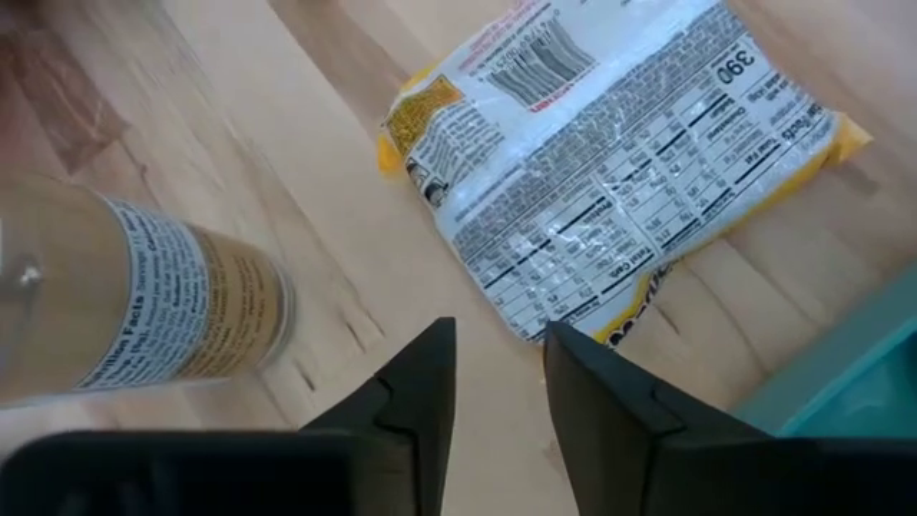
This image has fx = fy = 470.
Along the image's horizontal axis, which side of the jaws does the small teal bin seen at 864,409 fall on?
Right
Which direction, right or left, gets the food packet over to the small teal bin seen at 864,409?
Right
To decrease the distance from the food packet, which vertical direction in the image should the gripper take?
Up
